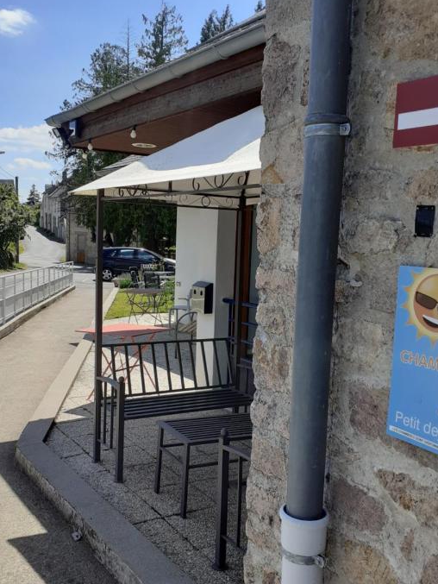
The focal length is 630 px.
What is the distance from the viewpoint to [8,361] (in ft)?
31.2

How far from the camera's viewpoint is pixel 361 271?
1.81 m

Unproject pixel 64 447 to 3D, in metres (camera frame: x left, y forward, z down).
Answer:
(1.32, 5.27, 1.32)

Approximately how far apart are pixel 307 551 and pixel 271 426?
0.43 m

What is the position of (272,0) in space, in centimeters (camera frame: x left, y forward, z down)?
(-18, 215, -99)

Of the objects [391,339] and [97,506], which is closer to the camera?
[391,339]

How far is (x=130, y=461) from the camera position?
16.3 feet

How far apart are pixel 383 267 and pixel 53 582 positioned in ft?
9.06

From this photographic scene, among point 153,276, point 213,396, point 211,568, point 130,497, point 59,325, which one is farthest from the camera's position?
point 153,276

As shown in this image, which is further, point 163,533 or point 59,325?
point 59,325

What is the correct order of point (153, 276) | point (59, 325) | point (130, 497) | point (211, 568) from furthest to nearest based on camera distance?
point (153, 276), point (59, 325), point (130, 497), point (211, 568)

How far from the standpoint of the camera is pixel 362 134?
5.90ft

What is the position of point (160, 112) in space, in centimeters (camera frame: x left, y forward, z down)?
(55, 593, -170)

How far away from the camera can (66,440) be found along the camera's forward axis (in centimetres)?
547

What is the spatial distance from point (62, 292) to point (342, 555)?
61.1 ft

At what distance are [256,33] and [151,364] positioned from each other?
5.90 metres

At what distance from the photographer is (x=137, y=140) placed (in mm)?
7642

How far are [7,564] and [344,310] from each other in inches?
112

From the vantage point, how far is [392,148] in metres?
1.72

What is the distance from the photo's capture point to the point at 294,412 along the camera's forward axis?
185 cm

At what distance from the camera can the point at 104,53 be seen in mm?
38002

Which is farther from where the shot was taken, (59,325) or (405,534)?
(59,325)

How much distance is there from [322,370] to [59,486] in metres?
3.15
